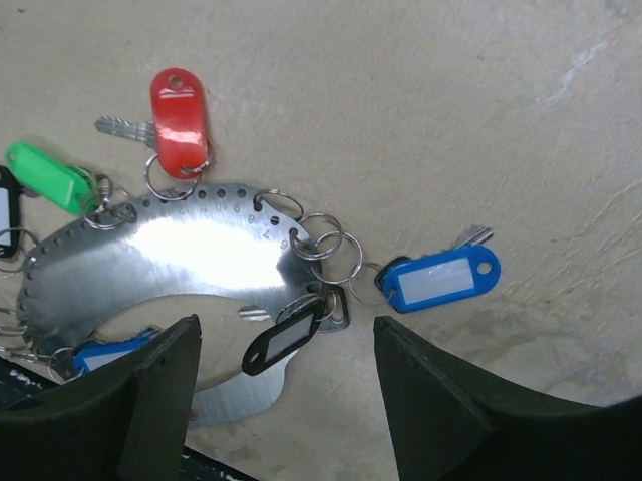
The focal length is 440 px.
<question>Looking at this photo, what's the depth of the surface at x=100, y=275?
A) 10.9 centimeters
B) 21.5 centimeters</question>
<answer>B) 21.5 centimeters</answer>
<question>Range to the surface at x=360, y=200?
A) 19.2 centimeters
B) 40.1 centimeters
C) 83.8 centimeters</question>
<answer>A) 19.2 centimeters</answer>
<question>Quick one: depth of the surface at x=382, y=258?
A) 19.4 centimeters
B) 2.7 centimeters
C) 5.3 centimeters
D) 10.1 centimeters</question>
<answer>A) 19.4 centimeters</answer>
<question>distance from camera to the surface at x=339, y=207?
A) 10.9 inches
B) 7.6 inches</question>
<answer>B) 7.6 inches</answer>
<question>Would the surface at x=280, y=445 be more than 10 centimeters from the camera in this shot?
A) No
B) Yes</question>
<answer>B) Yes</answer>
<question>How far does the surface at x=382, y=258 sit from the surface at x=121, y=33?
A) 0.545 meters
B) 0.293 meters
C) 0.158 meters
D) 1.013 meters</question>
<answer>C) 0.158 meters</answer>
